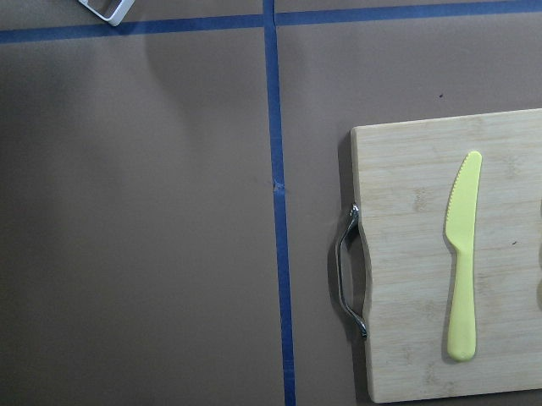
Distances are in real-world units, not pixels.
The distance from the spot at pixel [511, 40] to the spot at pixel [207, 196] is 276 mm.
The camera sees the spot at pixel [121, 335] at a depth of 338 mm.
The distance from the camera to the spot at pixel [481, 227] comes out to 319 mm.
